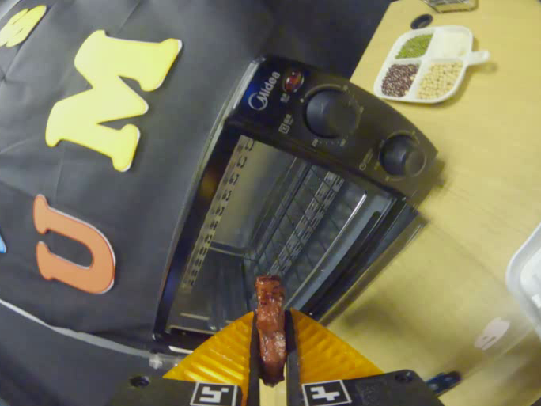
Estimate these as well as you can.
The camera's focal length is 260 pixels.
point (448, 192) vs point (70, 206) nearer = point (448, 192)
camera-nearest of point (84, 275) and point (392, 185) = point (392, 185)
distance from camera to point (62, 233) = 20.7in
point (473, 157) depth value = 6.8in
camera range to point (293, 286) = 11.0in
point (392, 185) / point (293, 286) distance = 6.7in
